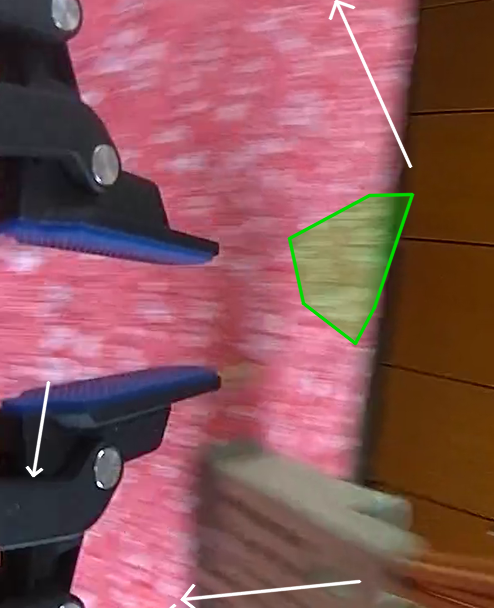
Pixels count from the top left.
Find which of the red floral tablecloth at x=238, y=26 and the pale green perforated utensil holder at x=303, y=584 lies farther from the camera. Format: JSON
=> {"result": "red floral tablecloth"}
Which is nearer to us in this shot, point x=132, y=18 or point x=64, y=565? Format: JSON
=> {"result": "point x=64, y=565"}
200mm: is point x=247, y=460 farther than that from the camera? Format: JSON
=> {"result": true}
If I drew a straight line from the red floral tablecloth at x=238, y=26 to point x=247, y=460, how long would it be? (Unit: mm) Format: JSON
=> {"result_mm": 256}
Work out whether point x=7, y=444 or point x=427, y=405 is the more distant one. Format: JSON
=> {"result": "point x=427, y=405"}
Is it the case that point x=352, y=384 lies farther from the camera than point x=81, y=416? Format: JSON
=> {"result": true}
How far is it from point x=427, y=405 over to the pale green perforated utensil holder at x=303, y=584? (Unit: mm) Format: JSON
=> {"result_mm": 1282}
